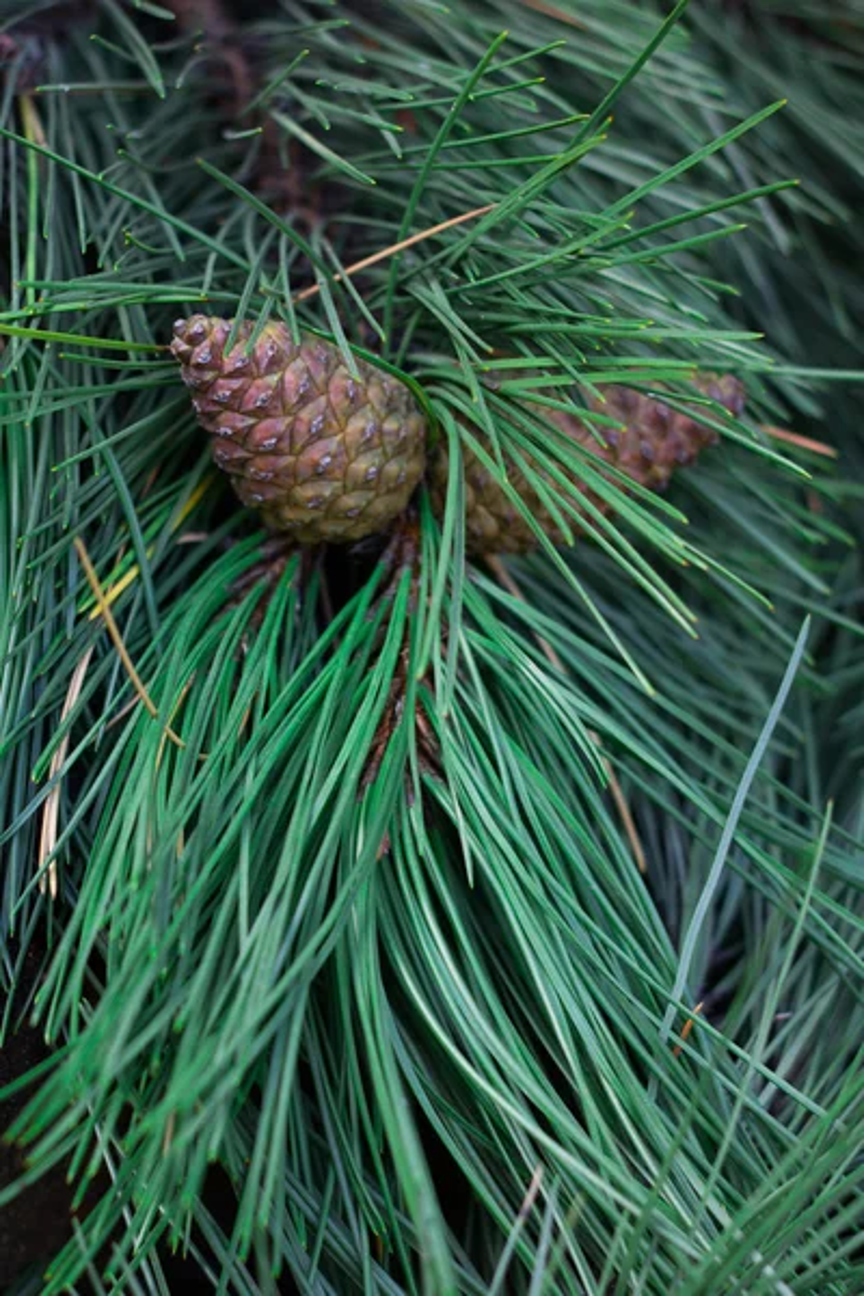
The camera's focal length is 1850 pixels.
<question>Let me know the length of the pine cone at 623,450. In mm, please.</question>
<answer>Around 70mm long.</answer>
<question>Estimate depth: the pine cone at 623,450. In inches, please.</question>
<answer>About 15.6in.</answer>
